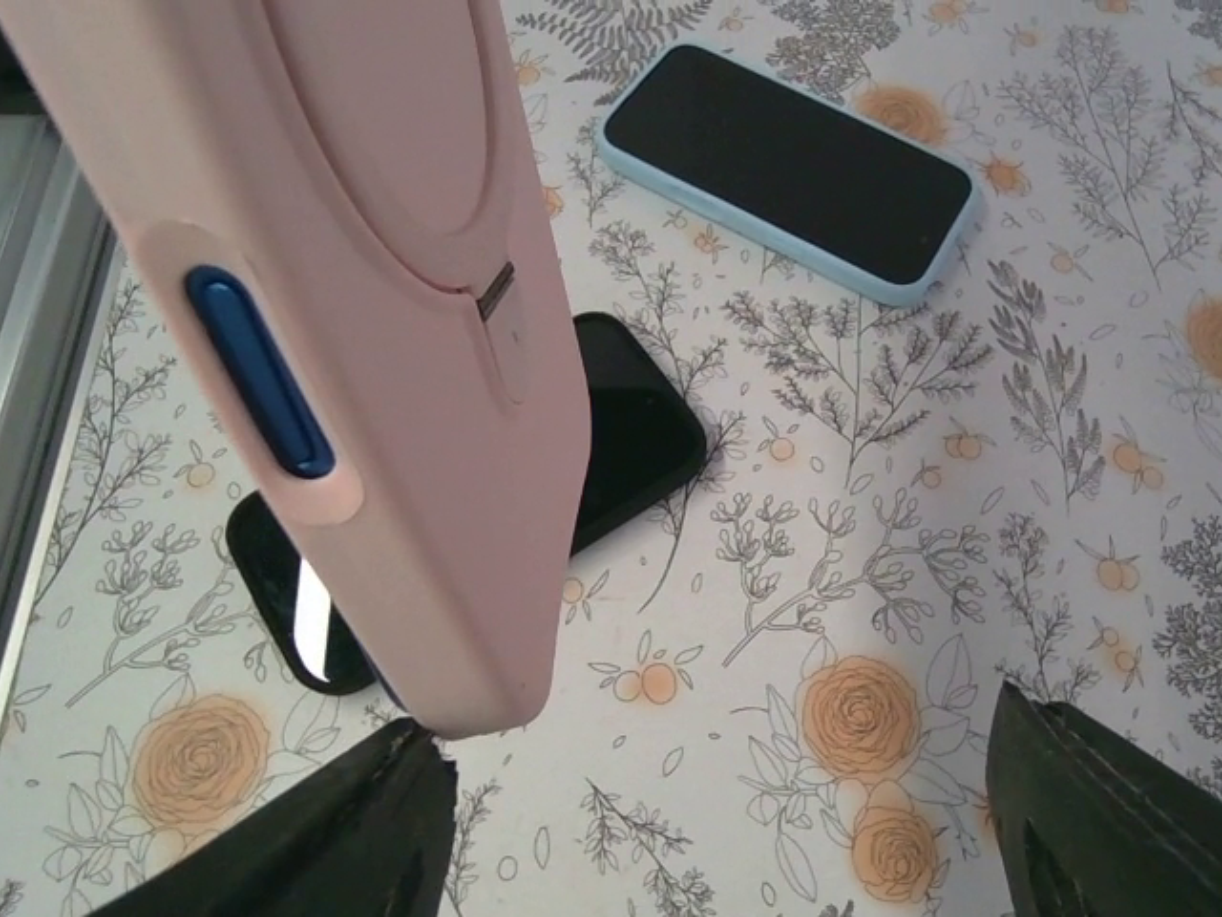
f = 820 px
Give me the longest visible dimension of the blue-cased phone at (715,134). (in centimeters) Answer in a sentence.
The real-world length of the blue-cased phone at (715,134) comes to approximately 15.4 centimeters.
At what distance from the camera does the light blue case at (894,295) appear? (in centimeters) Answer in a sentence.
The light blue case at (894,295) sits 31.8 centimeters from the camera.
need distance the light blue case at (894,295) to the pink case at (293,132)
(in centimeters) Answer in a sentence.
The light blue case at (894,295) and the pink case at (293,132) sit about 27.8 centimeters from each other.
